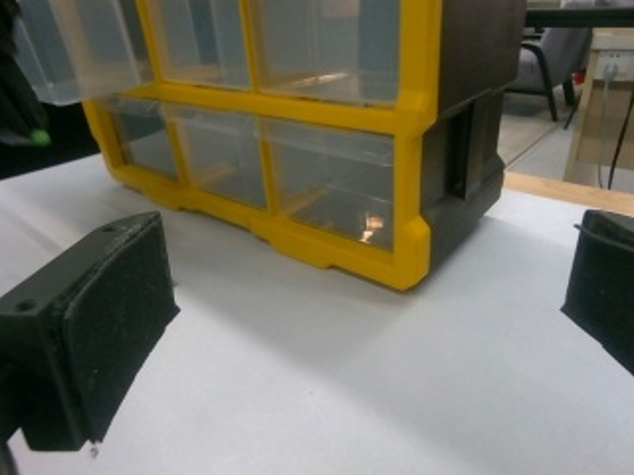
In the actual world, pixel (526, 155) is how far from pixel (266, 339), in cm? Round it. Somewhere around 263cm.
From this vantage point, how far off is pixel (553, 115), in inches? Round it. 123in from the camera.
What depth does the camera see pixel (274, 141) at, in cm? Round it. It's roughly 30cm from the lens.
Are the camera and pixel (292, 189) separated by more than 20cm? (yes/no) yes
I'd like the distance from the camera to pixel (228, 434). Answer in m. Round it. Close to 0.21m.
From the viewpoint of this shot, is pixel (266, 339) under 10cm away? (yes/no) no
